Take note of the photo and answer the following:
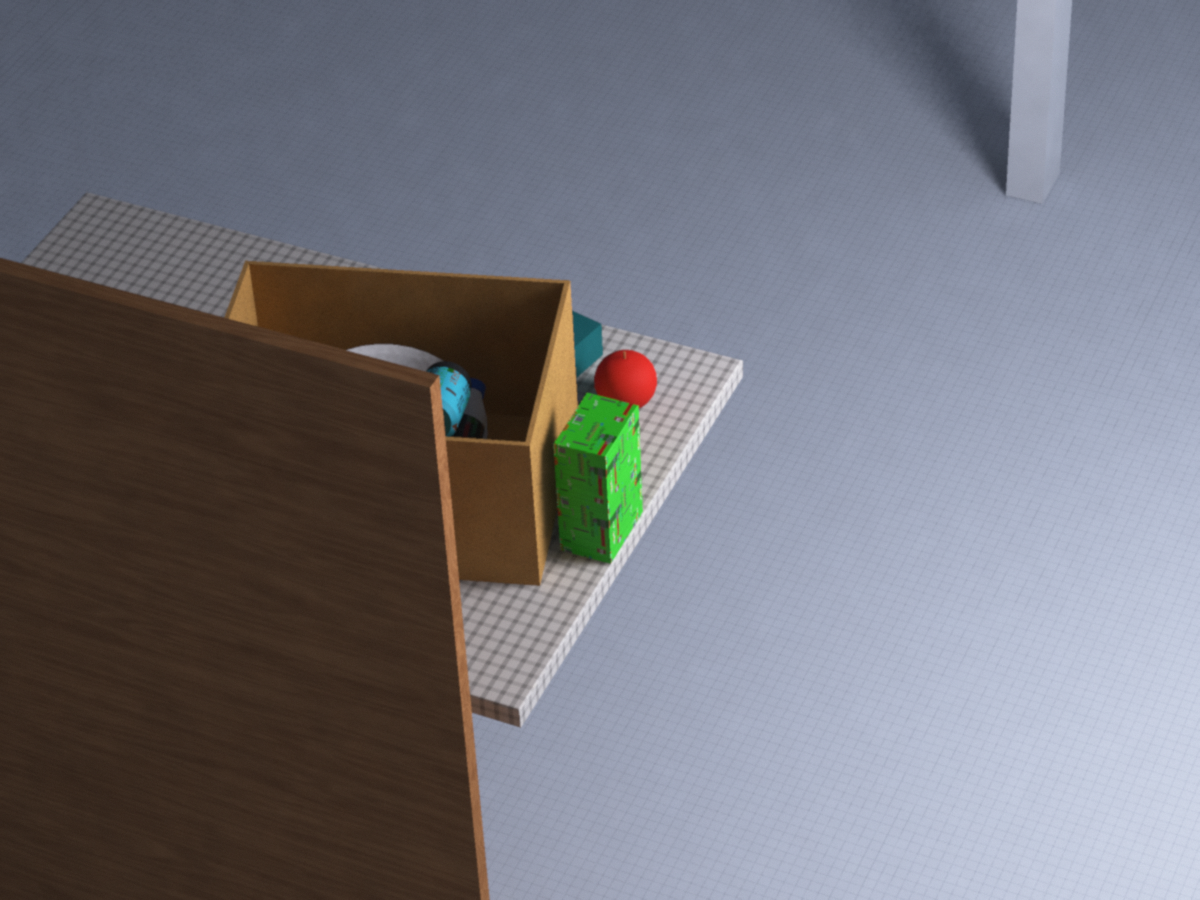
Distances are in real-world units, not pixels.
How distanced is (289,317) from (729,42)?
6.664ft

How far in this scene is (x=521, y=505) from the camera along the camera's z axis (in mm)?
3597

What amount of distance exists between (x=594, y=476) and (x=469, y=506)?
0.486 feet

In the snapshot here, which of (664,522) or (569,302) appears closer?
(569,302)

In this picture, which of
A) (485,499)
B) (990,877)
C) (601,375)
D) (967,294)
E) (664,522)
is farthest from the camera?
(967,294)

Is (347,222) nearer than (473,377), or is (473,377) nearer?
(473,377)

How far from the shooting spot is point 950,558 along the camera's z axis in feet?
15.311

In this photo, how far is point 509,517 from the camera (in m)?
3.612

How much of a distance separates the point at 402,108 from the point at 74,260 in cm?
148.9

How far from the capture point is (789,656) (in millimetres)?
4528

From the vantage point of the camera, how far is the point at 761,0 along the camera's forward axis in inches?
228.14

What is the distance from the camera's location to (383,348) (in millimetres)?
3809

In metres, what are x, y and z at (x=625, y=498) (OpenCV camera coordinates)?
(0.030, 0.057, 3.693)

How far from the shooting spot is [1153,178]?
17.530 feet

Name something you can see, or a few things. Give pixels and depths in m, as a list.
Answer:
- box (598, 477): 3.615 m

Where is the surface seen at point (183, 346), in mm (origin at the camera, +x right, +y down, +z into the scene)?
(-419, -104, 3149)

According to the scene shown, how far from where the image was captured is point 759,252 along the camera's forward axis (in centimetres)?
523.4

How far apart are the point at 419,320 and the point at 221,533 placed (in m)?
0.592
